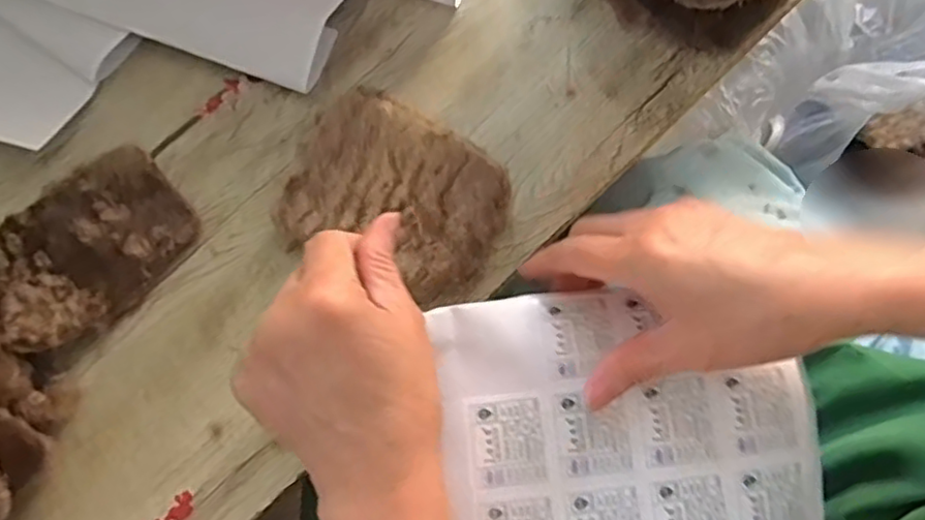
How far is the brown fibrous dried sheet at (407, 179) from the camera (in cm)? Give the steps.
Endpoints: (298, 148), (502, 236)
Actual size ~ 13.4 cm
Size in pixels = sqrt((502 - 298)**2 + (236 - 148)**2) = 222 px
Focal length ~ 670 px
Depth = focal length * actual size / size in pixels = 670 * 13.4 / 222 = 40.4 cm
